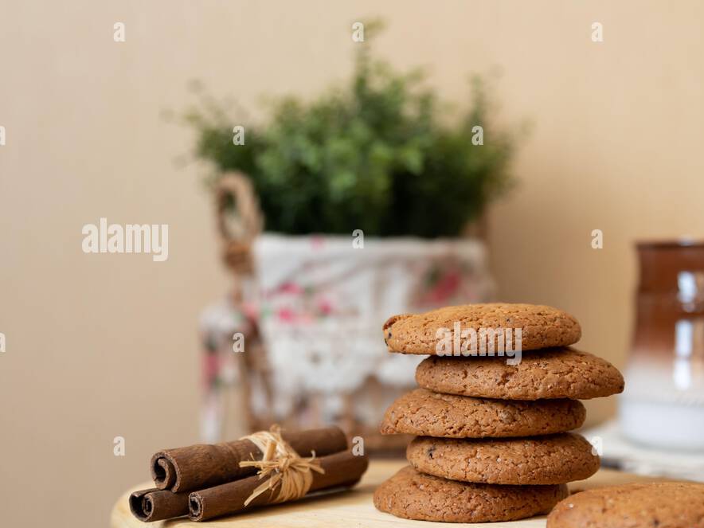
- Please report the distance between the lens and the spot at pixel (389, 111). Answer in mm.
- About 777 millimeters.
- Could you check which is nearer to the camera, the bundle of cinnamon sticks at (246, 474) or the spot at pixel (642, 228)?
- The bundle of cinnamon sticks at (246, 474).
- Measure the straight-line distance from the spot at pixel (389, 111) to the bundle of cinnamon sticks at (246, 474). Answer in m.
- About 0.271 meters.
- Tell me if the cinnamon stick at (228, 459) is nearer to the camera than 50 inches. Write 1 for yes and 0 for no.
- 1
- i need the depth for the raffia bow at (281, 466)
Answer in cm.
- About 57.2 centimeters.
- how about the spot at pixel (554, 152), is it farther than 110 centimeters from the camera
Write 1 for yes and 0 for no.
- 0
